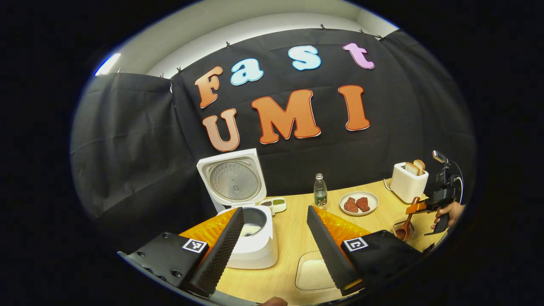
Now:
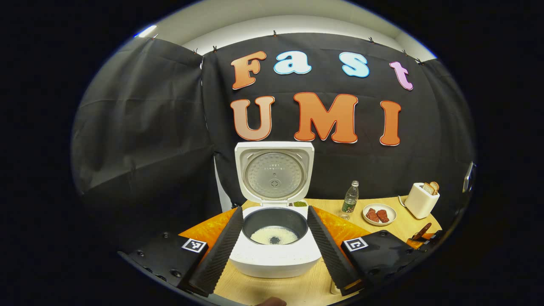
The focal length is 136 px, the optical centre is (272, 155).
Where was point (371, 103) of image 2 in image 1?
[328, 92]
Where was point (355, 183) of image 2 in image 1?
[319, 176]
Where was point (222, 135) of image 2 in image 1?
[203, 151]
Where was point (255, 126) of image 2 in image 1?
[226, 138]
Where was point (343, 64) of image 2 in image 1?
[293, 60]
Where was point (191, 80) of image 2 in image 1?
[164, 106]
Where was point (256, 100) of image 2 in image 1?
[222, 114]
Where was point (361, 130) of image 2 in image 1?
[323, 121]
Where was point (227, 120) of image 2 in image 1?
[204, 136]
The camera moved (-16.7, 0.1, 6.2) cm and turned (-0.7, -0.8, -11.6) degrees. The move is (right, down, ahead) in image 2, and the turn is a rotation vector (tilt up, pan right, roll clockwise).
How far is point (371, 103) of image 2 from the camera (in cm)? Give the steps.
In image 1: (328, 92)
Lens distortion: too large to triangulate
Estimated depth ≈ 56.2 cm
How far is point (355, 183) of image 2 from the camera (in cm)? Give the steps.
In image 1: (319, 176)
Lens distortion: too large to triangulate
Estimated depth ≈ 48.2 cm
